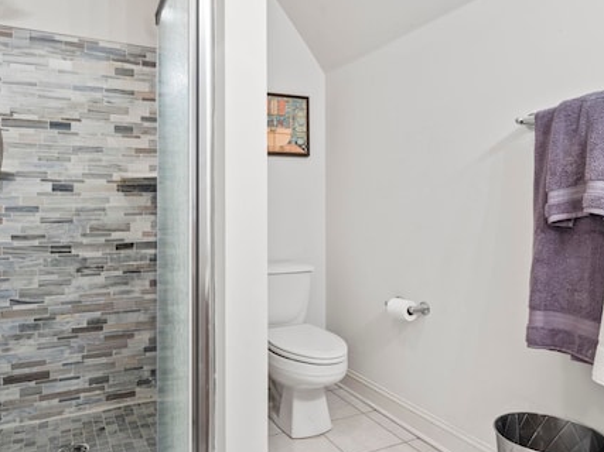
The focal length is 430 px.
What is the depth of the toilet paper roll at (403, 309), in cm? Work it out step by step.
Edges: (384, 308), (418, 315)
Actual span ≈ 16.3 cm
Span in pixels = √((418 - 384)² + (315 - 308)²) = 35 px
Depth = focal length × actual span / span in pixels = 430 × 16.3 / 35 = 200.3 cm
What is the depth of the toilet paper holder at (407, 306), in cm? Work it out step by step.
Edges: (384, 304), (429, 312)
Actual span ≈ 21.4 cm
Span in pixels = √((429 - 384)² + (312 - 304)²) = 46 px
Depth = focal length × actual span / span in pixels = 430 × 21.4 / 46 = 200.0 cm
